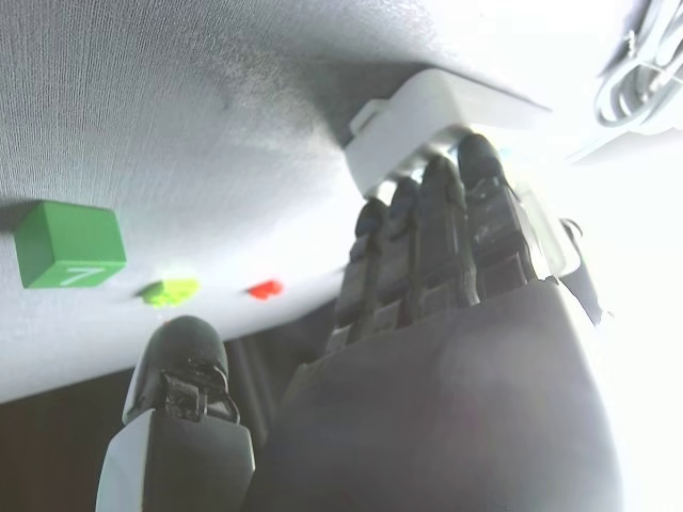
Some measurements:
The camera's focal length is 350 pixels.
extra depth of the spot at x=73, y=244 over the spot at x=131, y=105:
2cm.
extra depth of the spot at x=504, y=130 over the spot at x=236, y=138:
3cm.
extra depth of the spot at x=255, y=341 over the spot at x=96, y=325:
49cm.
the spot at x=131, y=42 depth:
9cm.
